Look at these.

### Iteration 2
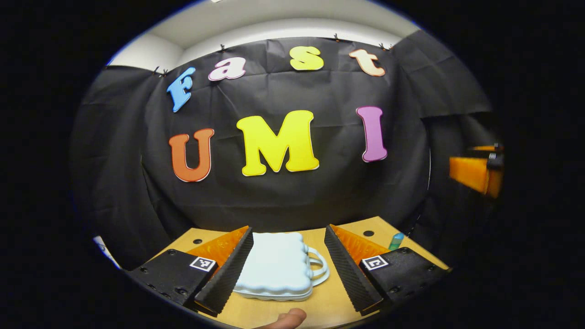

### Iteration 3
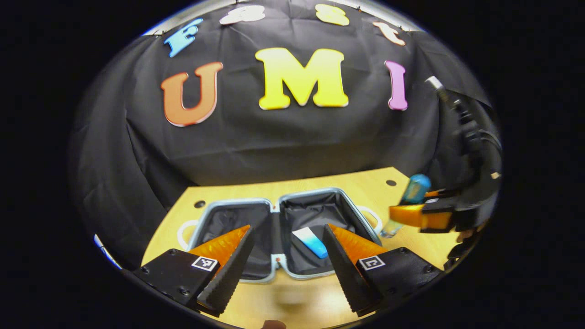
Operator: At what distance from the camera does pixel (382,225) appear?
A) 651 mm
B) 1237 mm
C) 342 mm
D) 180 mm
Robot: C
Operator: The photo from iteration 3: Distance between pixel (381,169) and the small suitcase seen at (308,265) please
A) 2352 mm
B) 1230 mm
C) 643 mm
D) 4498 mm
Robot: C
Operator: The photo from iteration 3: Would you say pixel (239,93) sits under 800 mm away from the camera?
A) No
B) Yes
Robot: B
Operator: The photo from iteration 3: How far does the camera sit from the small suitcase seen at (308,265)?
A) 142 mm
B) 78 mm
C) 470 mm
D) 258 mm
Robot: D
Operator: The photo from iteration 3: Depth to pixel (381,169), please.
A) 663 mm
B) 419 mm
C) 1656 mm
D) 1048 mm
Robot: A
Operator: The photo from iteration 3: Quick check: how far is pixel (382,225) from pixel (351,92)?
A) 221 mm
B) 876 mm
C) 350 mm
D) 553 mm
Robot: D
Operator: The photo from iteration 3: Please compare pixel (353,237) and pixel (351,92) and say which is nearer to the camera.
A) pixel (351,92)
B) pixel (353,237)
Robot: B
